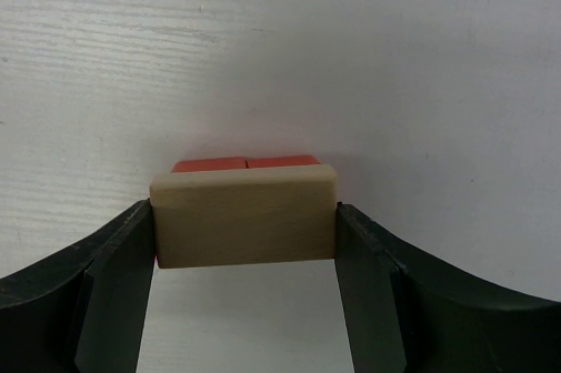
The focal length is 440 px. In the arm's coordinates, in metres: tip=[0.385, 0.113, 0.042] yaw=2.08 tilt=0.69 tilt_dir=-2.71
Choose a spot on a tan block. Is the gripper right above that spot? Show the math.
Tan block: pixel (243, 217)
Going straight down, the gripper lands at: (243, 212)
Offset right in the picture ≈ 0.000 m
Offset up in the picture ≈ 0.001 m
Picture right, in the arm's axes = (cos(yaw), sin(yaw)) = (cos(2.08), sin(2.08)) = (-0.487, 0.873)
Picture up, in the arm's axes = (-sin(yaw), cos(yaw)) = (-0.873, -0.487)
Move = offset right × picture right + offset up × picture up = 0.000 × (-0.487, 0.873) + 0.001 × (-0.873, -0.487) = (-0.001, 0.000) m
Target = tip + move = (0.385, 0.113) + (-0.001, 0.000) = (0.384, 0.113) m
Length of the move = √((-0.001)² + 0.000²) = 0.001 m
Lined up (within 0.02 m)? 0.001 < 0.02, so yes
